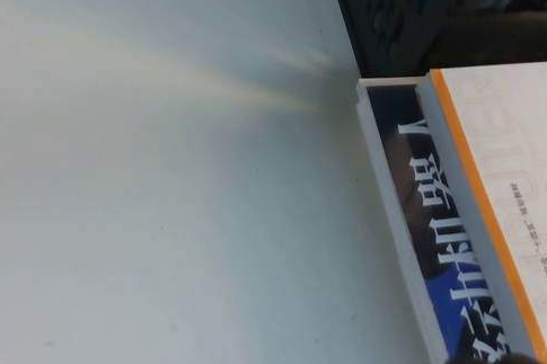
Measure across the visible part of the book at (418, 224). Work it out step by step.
Physical size ≈ 3.2 cm
Endpoints: (392, 233), (457, 211)
Apparent size = sqrt((457 - 392)^2 + (233 - 211)^2) = 69 px
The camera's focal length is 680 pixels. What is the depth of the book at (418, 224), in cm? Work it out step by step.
Distance = focal length * physical size / apparent size = 680 * 3.2 / 69 = 31.5 cm
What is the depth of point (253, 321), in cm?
36.2
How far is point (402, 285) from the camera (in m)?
0.388
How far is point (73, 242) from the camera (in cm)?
36.1
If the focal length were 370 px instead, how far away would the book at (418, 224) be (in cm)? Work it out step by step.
Distance = focal length * physical size / apparent size = 370 * 3.2 / 69 = 17.2 cm
